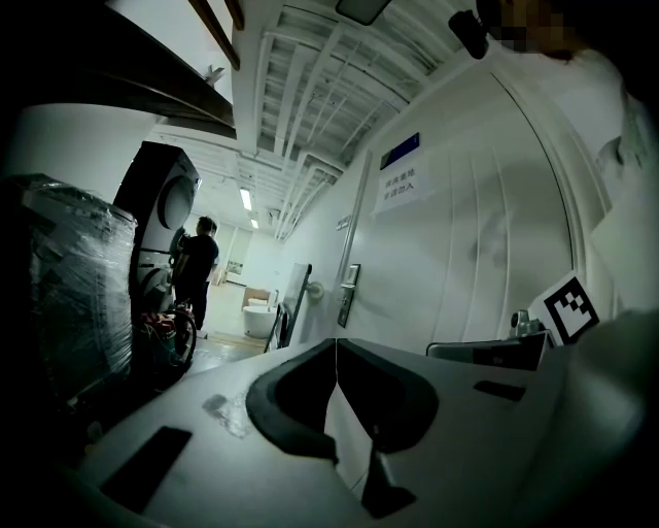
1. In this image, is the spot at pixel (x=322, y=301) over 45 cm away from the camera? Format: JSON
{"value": true}
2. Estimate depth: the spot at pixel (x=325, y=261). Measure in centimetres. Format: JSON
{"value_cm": 129.6}
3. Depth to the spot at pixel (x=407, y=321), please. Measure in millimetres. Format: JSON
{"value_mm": 450}
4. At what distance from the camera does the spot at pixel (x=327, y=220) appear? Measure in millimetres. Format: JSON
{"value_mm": 1586}
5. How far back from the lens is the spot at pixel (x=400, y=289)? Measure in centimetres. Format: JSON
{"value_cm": 51.4}
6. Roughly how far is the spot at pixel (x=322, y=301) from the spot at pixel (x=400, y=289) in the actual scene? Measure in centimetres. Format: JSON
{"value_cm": 70.2}
